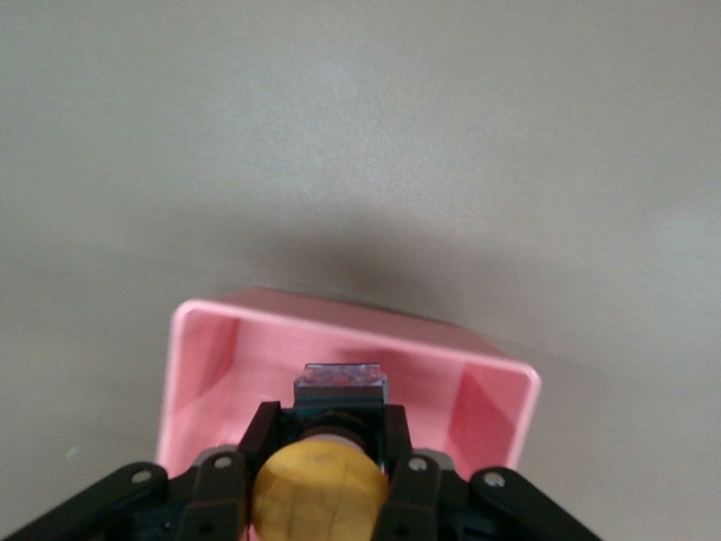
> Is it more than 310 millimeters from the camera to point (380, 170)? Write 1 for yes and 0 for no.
0
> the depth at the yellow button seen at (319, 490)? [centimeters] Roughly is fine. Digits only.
12
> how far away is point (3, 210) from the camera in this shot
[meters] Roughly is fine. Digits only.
0.23
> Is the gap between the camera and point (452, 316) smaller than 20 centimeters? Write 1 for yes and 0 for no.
0
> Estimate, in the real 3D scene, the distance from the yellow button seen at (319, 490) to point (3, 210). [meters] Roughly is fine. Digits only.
0.23
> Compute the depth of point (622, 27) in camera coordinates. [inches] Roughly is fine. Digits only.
9
